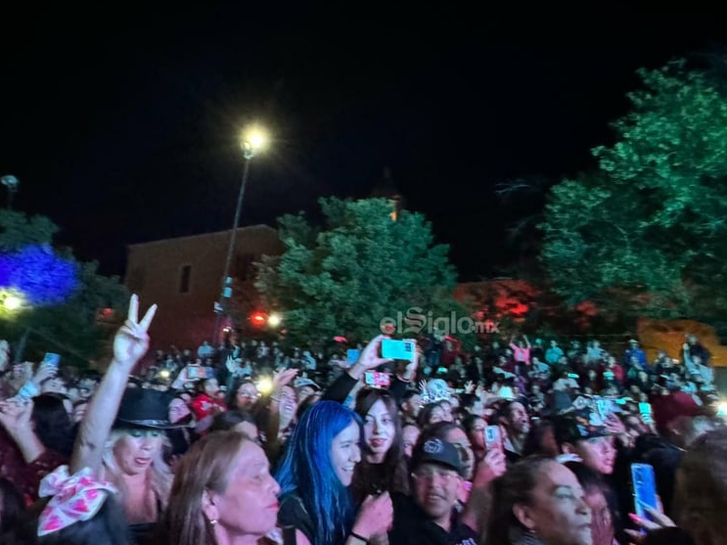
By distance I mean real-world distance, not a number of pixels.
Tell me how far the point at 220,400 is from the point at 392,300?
20.0 m

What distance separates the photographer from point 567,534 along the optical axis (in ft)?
8.25

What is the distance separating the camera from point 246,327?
3838 centimetres

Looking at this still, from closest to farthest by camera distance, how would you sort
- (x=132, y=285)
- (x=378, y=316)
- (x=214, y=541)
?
(x=214, y=541)
(x=378, y=316)
(x=132, y=285)

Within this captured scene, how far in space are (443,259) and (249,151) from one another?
1213cm

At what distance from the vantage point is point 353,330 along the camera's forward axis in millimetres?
27166

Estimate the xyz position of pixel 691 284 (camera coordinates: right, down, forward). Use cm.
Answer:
(855, 31, 1647)

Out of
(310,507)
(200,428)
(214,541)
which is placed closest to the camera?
(214,541)

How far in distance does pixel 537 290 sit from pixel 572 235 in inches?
269

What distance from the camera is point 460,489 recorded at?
395 cm

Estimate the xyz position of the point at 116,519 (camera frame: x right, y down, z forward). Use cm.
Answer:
(-83, 83, 218)

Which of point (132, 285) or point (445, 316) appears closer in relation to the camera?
point (445, 316)

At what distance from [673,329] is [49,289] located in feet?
88.8

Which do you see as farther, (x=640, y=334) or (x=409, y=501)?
(x=640, y=334)

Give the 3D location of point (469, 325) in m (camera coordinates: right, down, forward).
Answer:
(4.44, 2.22, 26.75)

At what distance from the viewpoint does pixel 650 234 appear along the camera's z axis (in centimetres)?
1633

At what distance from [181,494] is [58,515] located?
1.43 feet

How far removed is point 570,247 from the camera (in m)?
17.4

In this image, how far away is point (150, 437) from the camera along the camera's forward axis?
3569mm

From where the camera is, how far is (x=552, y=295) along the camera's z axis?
2335 cm

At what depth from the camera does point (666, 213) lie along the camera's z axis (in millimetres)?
15132

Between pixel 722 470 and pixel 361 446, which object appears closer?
pixel 722 470

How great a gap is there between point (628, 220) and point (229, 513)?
1607 cm
